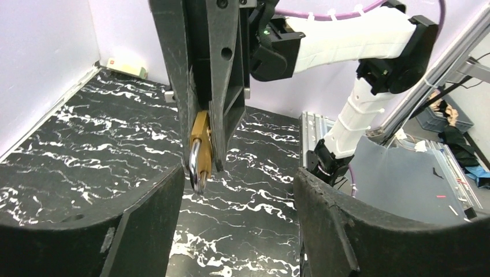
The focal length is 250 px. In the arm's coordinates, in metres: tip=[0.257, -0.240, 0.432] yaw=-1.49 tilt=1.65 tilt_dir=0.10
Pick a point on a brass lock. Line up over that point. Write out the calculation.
Brass lock: pixel (201, 150)
Where the gripper would land: below the image
Offset right in the image ≈ -0.022 m
Offset up in the image ≈ 0.010 m
Image right, in the arm's axes = (cos(yaw), sin(yaw)) = (cos(-1.49), sin(-1.49)) = (0.081, -0.997)
Image up, in the arm's axes = (-sin(yaw), cos(yaw)) = (0.997, 0.081)
Move = offset right × image right + offset up × image up = -0.022 × (0.081, -0.997) + 0.010 × (0.997, 0.081) = (0.008, 0.023) m
New position = tip + move = (0.257, -0.240) + (0.008, 0.023) = (0.265, -0.217) m
Distance to move = √(0.008² + 0.023²) = 0.024 m
Lined up before the move (within 0.02 m)? 0.024 ≥ 0.02, so no
